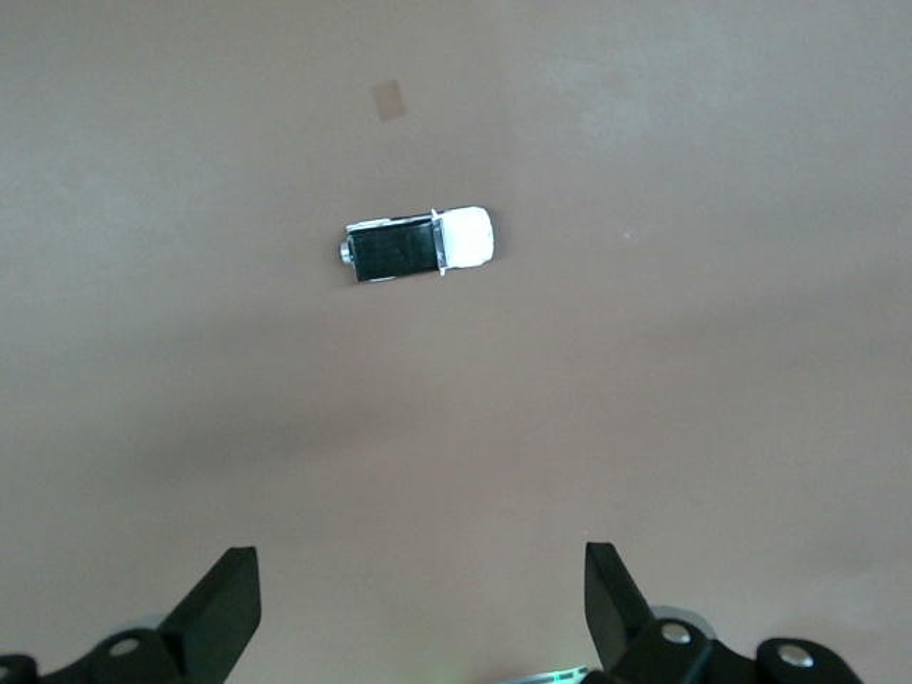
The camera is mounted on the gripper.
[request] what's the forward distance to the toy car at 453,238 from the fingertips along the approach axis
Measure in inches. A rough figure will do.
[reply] 13 in
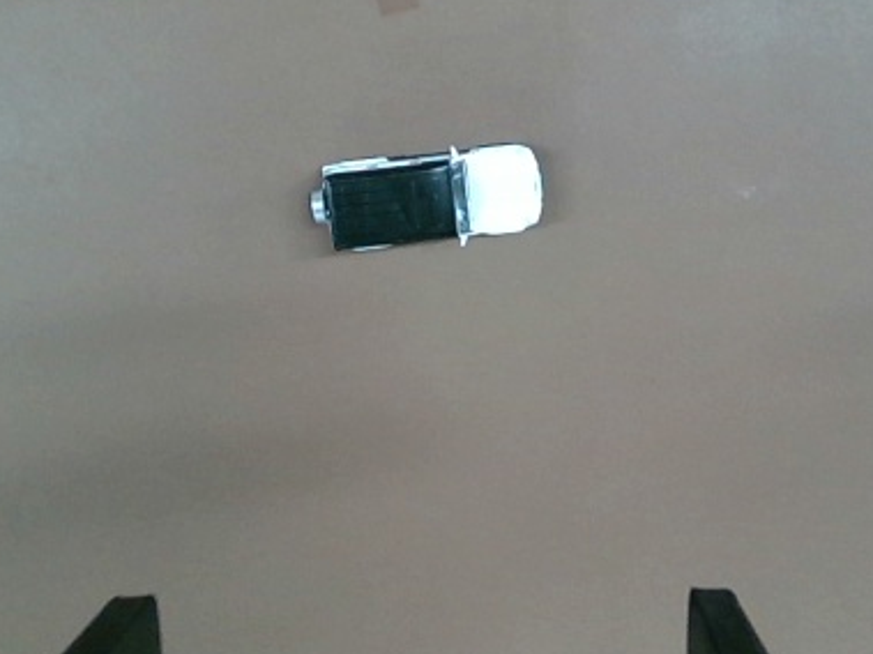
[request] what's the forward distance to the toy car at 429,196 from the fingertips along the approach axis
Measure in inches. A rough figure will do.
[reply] 14 in
